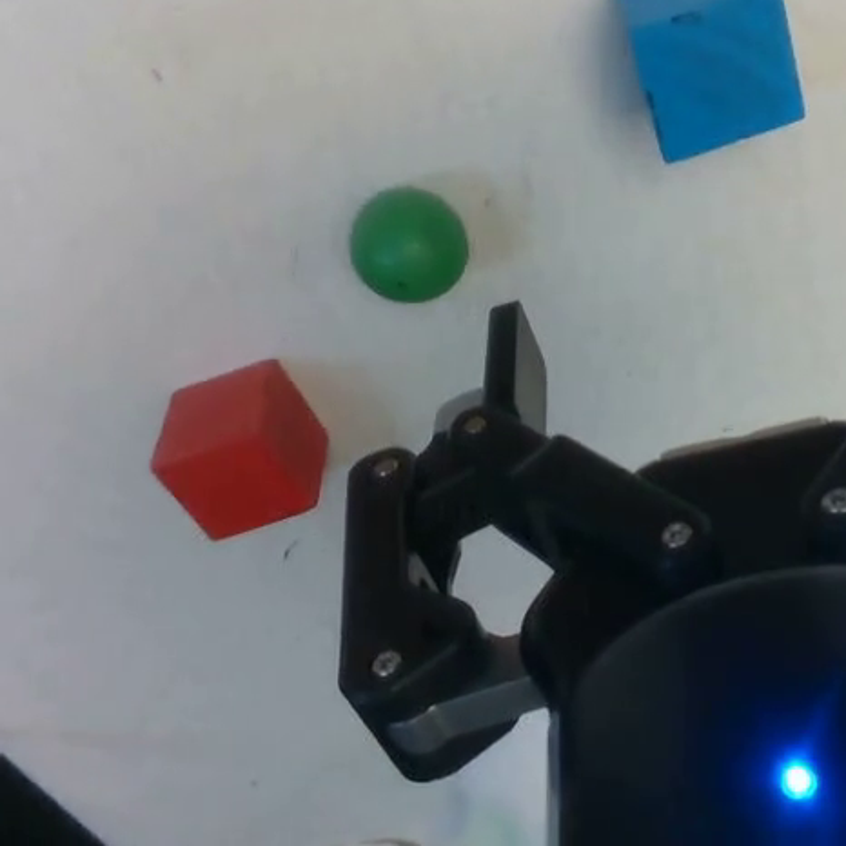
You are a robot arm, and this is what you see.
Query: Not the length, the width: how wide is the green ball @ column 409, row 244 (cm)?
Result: 4.3 cm
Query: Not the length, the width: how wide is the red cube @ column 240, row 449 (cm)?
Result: 7.3 cm
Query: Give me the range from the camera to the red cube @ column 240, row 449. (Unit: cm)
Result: 44.3 cm
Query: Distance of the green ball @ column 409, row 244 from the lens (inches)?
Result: 15.8 in
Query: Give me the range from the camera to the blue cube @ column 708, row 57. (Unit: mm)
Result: 344 mm
